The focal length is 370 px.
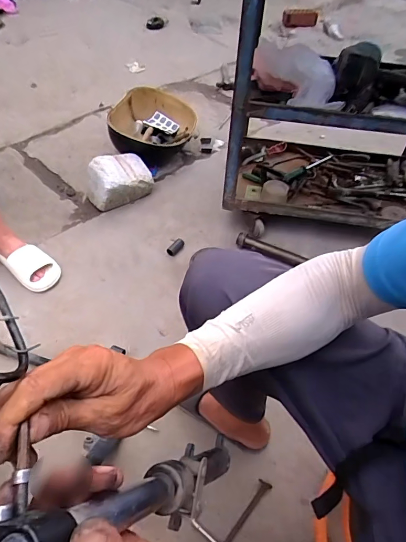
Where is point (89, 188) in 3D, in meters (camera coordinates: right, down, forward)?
(-0.417, -0.301, 1.362)

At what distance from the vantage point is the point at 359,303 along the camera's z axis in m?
0.393

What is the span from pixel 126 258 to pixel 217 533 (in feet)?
2.503

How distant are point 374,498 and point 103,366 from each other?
37.1cm

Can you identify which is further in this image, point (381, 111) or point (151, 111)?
point (151, 111)

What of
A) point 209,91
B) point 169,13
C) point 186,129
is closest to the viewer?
point 186,129

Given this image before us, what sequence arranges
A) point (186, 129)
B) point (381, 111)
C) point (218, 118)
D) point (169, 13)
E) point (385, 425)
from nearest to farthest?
point (385, 425), point (381, 111), point (186, 129), point (218, 118), point (169, 13)

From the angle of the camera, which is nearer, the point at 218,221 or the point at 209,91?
the point at 218,221

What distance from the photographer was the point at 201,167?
1529 millimetres

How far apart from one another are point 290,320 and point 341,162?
3.552 ft

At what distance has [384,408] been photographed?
46.6cm

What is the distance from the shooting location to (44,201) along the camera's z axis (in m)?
1.386

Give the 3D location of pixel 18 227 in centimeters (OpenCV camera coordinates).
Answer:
(-63.8, -15.0, 128.4)

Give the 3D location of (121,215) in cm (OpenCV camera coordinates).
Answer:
(-28.2, -19.4, 129.1)

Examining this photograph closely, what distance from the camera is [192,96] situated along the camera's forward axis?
184.7 cm

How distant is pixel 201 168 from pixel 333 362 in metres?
1.213

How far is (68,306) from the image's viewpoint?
104.4cm

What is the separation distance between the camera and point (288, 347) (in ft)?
1.264

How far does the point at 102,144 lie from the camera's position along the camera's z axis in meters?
1.620

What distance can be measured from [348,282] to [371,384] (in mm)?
170

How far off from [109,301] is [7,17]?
7.320 feet

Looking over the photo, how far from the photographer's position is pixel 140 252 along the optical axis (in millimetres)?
1187

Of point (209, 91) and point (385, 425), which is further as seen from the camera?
point (209, 91)
